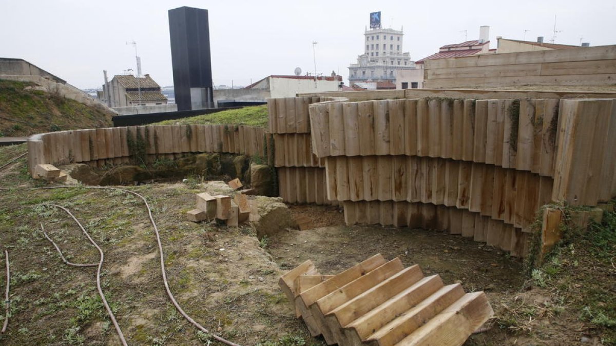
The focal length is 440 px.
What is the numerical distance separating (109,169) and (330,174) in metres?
6.63

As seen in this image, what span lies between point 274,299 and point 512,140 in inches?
151

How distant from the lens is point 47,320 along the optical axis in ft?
12.6

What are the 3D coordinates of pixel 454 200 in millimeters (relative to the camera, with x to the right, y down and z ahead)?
(2331, 441, 6984)

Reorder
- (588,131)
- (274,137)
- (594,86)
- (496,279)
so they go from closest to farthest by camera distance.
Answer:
(588,131) → (496,279) → (594,86) → (274,137)

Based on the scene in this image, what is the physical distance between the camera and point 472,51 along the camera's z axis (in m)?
30.7

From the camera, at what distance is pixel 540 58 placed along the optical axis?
9.36 meters

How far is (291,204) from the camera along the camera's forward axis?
10.8 metres

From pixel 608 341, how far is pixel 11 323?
15.4 feet

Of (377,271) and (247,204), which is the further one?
(247,204)

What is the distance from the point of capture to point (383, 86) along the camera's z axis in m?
49.3

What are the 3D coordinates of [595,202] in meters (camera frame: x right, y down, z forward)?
(2.93, 0.30, 4.46)

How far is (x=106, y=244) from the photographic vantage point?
5328 millimetres

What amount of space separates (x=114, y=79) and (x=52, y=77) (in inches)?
814

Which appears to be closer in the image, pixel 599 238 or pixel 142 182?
pixel 599 238

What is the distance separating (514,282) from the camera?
5.51 meters

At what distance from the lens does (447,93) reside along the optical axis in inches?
324

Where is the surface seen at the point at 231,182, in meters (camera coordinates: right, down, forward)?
(-1.66, 0.20, 9.56)

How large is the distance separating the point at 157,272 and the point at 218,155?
814cm

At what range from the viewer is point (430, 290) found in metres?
3.44

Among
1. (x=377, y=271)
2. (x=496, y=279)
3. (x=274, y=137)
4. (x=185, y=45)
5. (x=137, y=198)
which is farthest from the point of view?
(x=185, y=45)

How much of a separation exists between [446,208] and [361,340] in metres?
4.80

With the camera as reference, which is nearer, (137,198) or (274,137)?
(137,198)
